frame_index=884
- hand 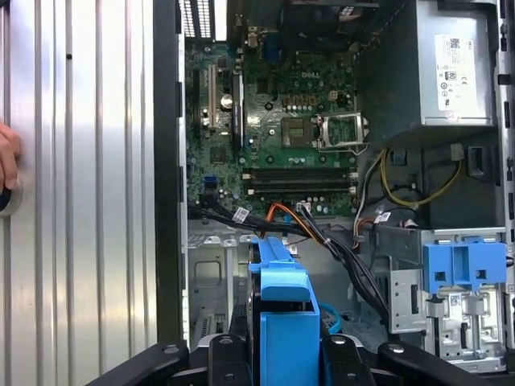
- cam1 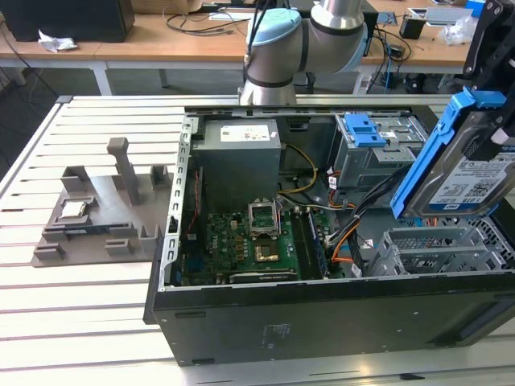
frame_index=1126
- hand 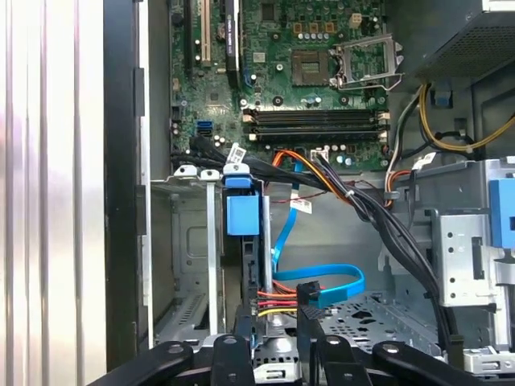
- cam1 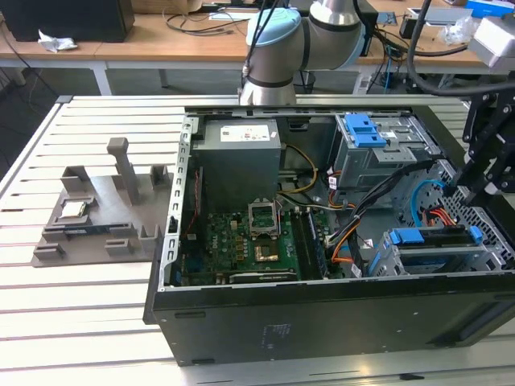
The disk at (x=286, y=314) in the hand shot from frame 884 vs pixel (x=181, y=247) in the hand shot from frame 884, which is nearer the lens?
The disk at (x=286, y=314) in the hand shot from frame 884 sits closer.
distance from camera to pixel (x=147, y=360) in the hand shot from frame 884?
0.099 m or so.
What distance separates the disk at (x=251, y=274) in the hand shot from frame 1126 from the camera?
0.217 m or so.
